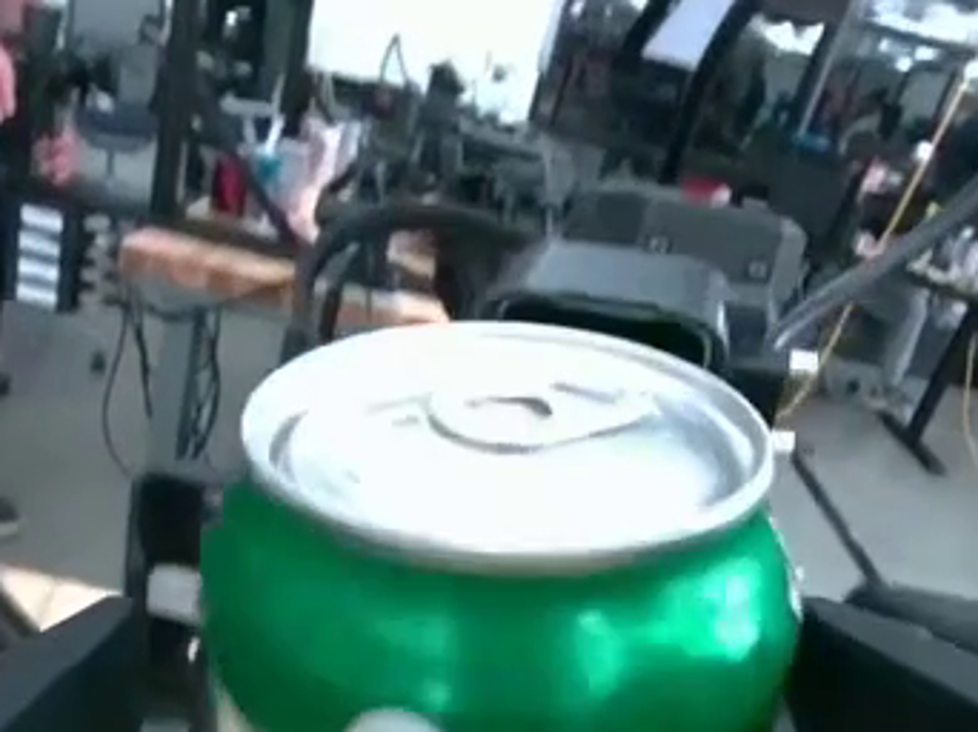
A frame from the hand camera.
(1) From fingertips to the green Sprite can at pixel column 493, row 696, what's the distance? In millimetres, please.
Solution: 30 mm
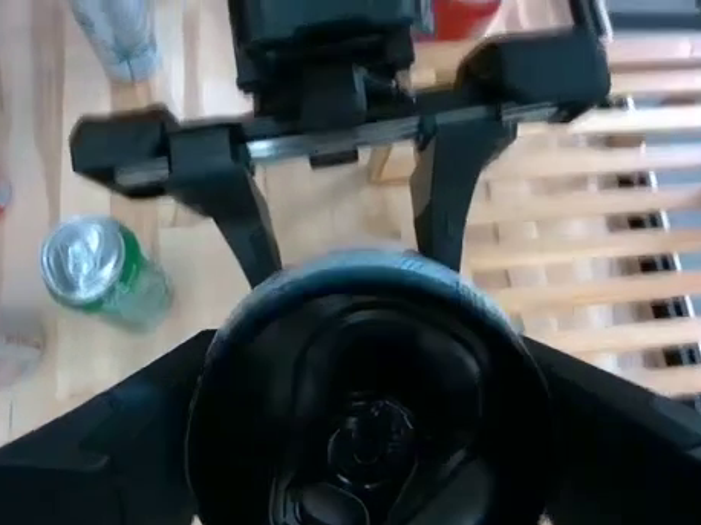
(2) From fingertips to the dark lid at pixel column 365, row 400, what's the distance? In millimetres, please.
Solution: 31 mm
